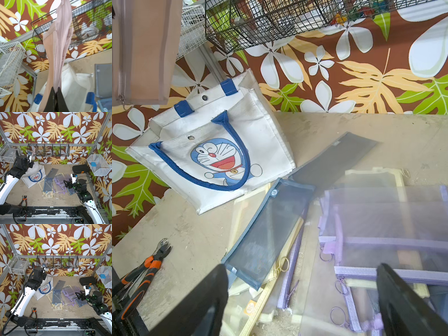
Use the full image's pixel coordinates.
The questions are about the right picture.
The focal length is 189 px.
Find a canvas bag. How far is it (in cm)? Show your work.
Position in the image: (265, 131)
Opposite edges: (156, 174), (276, 118)
Apparent size = √((276 - 156)² + (174 - 118)²) = 132 px
Physical size ≈ 31.3 cm
Depth = focal length · physical size / apparent size = 189 · 31.3 / 132 = 44.8 cm
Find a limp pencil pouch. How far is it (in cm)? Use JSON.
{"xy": [140, 53], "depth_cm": 32.1}
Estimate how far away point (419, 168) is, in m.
0.417
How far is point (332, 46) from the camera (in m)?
0.532
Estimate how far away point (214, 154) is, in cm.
44.6
